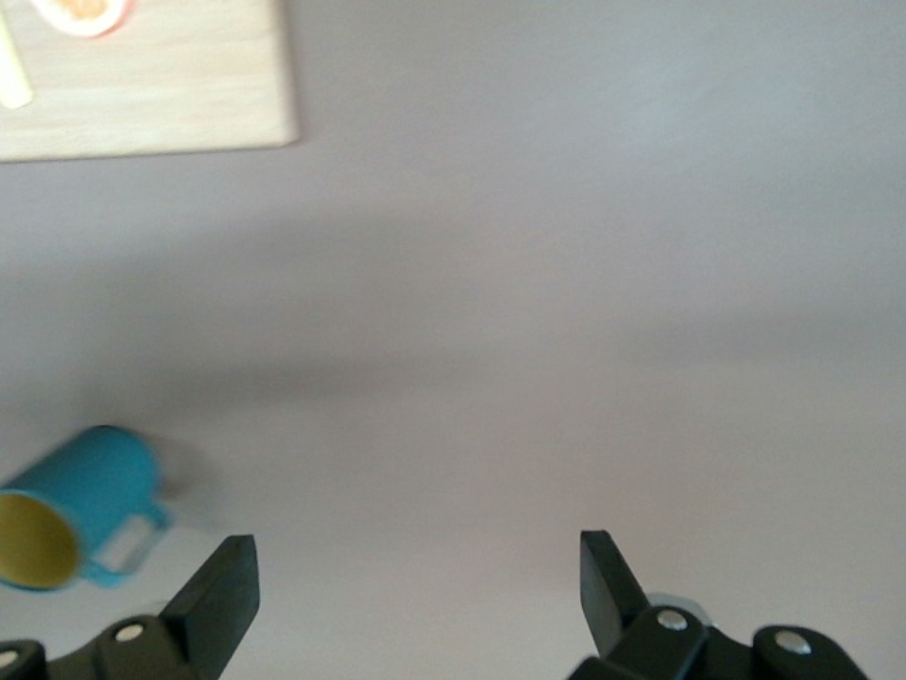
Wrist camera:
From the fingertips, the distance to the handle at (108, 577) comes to 35.9 cm.
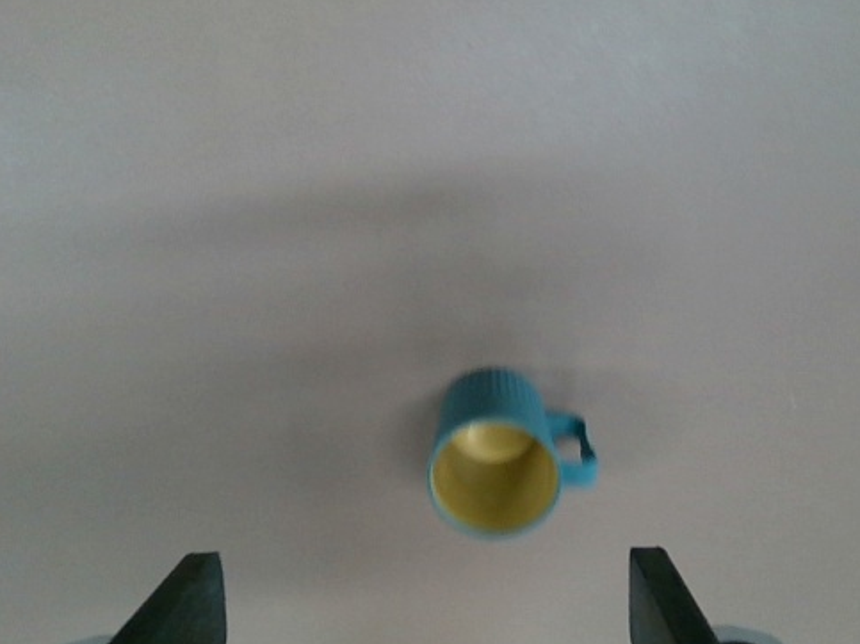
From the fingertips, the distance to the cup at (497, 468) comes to 34.7 cm.
